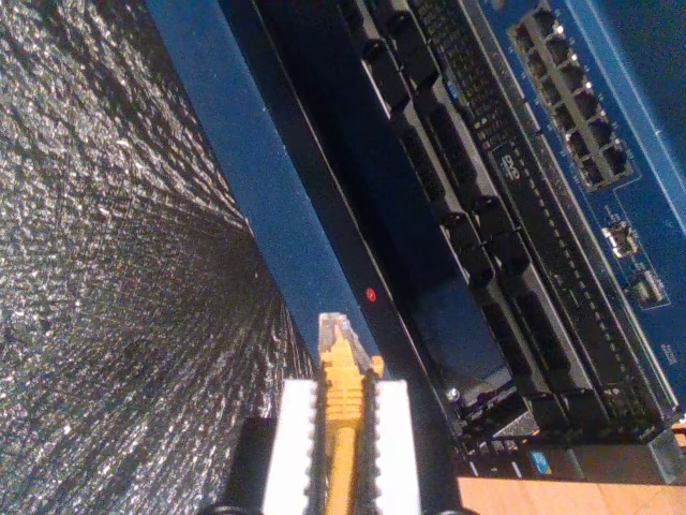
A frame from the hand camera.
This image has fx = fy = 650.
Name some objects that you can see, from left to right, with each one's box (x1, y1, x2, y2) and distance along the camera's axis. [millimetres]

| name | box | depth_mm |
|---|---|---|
| blue metal panel | [148, 0, 377, 355] | 502 |
| blue network switch | [148, 0, 686, 483] | 348 |
| blue metal panel | [265, 4, 505, 380] | 461 |
| blue metal panel | [483, 0, 686, 406] | 302 |

